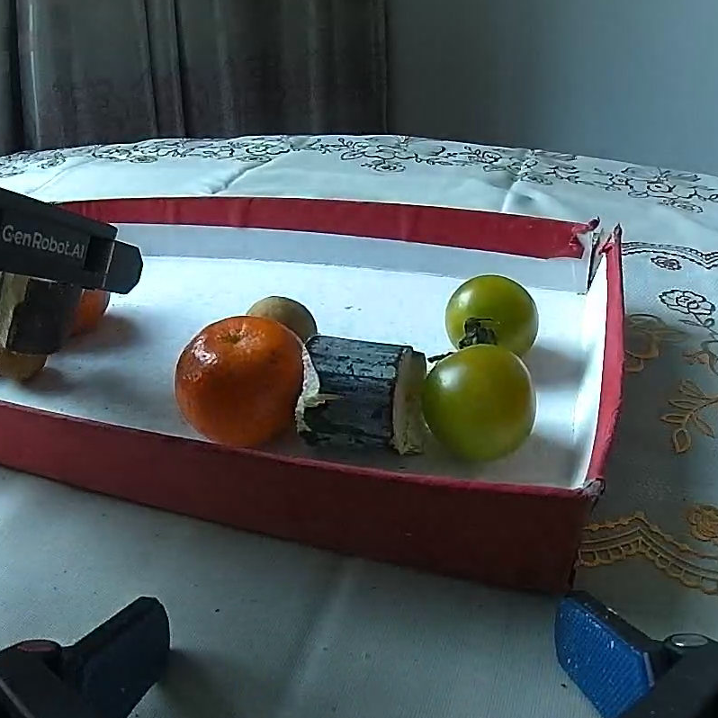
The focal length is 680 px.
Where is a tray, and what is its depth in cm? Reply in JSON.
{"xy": [376, 270], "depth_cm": 32.2}
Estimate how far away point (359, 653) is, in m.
0.155
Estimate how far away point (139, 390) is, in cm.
24.8
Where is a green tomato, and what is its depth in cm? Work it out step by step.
Pixel: (481, 388)
Edge pixels: (467, 347), (490, 459)
Apparent size = sqrt((490 - 467)^2 + (459 - 347)^2) = 114 px
True size: about 3.4 cm
Distance = focal length * true size / apparent size = 680 * 3.4 / 114 = 20.3 cm
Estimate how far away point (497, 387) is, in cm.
19.2
